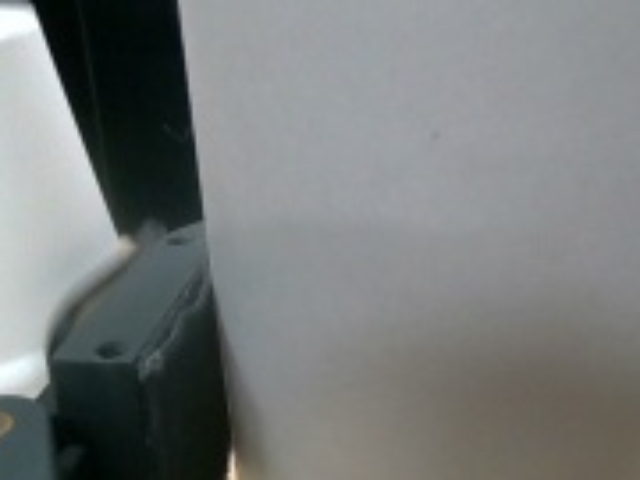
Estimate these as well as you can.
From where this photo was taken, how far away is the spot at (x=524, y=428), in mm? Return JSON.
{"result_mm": 61}
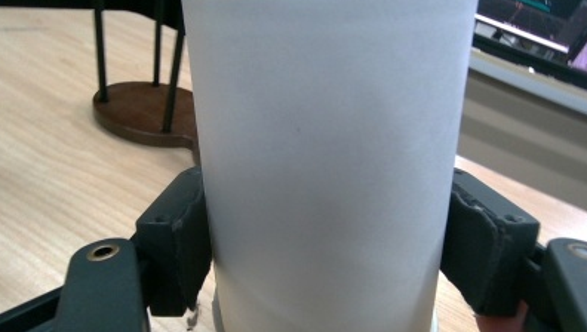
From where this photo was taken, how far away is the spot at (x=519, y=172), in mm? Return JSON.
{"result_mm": 1381}
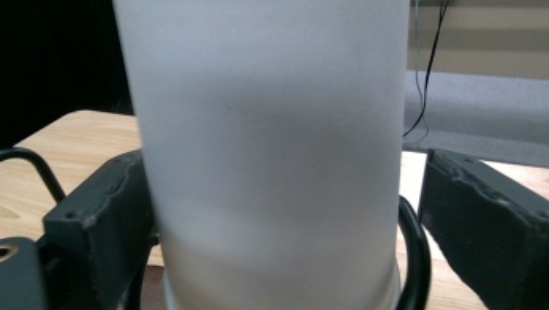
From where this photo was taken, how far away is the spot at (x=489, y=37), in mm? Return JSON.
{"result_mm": 1197}
